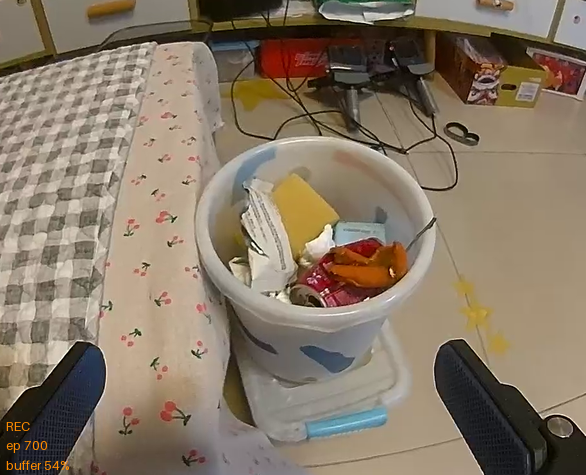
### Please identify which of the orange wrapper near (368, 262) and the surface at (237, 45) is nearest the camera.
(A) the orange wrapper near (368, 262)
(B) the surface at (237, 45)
A

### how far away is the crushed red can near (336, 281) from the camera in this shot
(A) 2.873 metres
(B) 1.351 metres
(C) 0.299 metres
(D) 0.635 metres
C

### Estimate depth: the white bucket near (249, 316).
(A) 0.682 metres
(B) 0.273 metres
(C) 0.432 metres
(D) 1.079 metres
B

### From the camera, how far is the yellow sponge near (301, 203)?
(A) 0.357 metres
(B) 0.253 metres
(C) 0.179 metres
A

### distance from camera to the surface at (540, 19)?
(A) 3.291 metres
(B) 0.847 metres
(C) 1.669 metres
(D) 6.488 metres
B

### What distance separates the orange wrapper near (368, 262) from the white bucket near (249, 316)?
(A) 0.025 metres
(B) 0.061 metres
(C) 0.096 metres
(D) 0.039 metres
C

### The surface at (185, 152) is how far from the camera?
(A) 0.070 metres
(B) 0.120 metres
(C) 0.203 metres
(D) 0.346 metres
D

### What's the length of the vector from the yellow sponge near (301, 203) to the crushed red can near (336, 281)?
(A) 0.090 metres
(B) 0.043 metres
A

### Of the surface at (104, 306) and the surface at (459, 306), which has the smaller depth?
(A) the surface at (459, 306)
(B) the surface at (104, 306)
B

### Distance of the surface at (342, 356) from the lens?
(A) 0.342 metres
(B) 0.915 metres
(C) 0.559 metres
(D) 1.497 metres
A

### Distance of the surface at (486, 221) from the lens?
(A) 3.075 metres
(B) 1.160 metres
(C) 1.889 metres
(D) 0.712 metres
D

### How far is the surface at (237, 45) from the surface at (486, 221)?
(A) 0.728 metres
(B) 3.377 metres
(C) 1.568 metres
A

